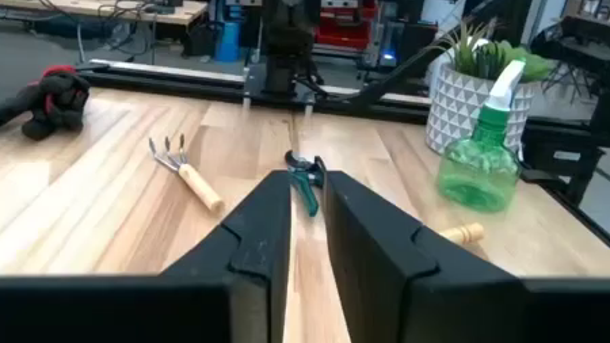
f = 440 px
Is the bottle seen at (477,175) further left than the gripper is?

No

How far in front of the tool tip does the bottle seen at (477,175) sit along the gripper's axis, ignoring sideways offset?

0.342 m

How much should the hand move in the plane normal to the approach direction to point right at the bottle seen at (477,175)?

Right: 0.222 m and down: 0.172 m

